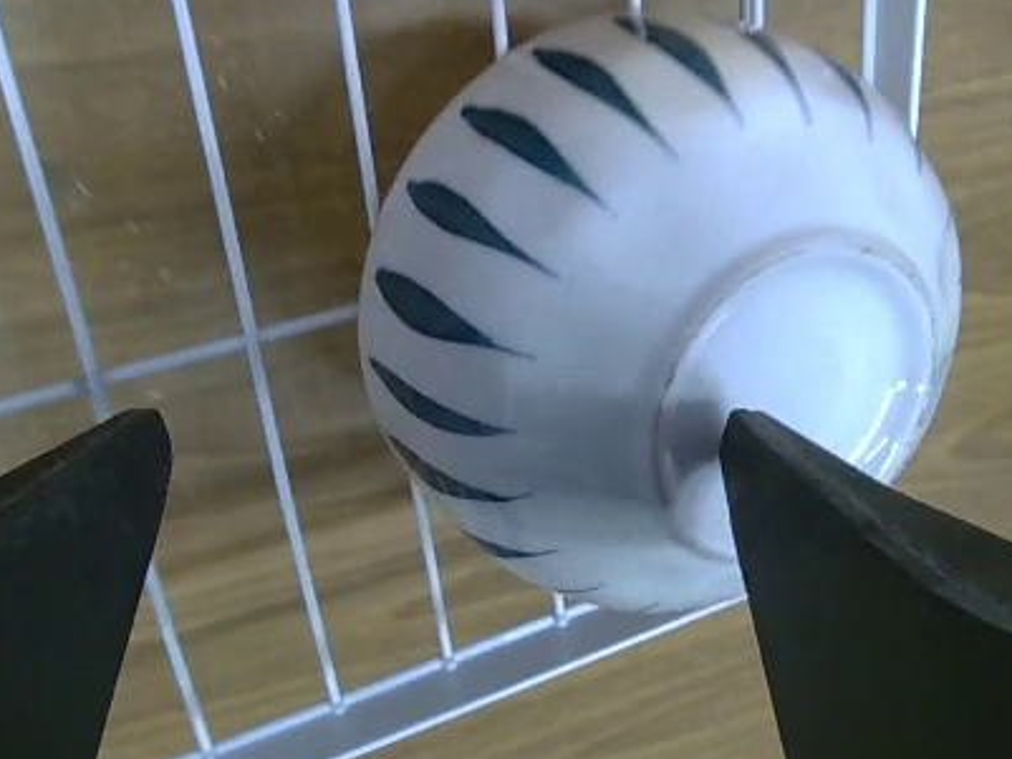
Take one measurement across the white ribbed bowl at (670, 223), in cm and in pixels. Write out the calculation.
Physical size ≈ 9.7 cm
Edges: (420, 476), (898, 116)
Size in pixels = √((898 − 420)² + (476 − 116)²) = 598 px
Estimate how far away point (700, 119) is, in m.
0.14
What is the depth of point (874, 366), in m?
0.16
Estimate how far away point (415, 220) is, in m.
0.15
